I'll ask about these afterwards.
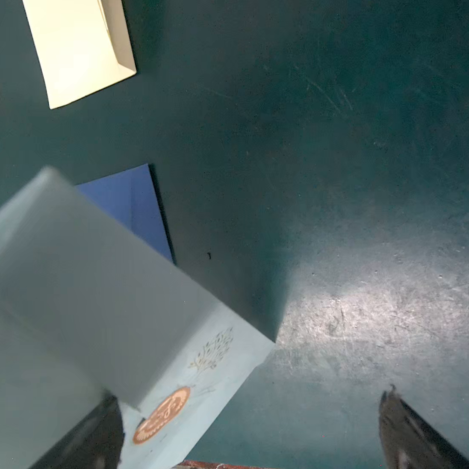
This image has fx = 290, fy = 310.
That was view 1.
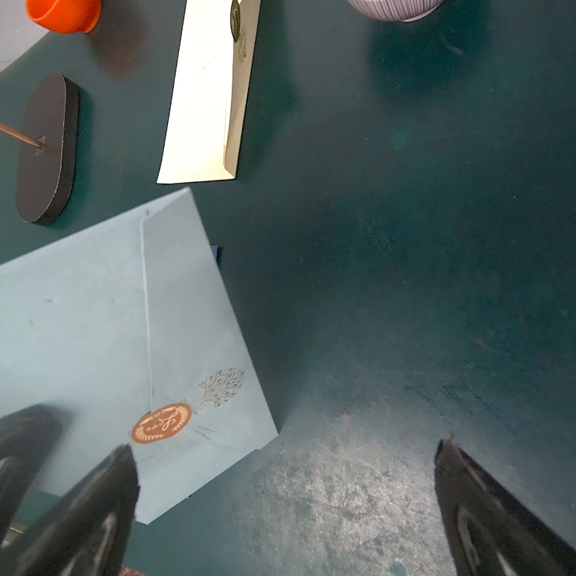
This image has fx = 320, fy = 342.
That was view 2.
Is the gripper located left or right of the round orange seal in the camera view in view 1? right
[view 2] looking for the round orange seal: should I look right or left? left
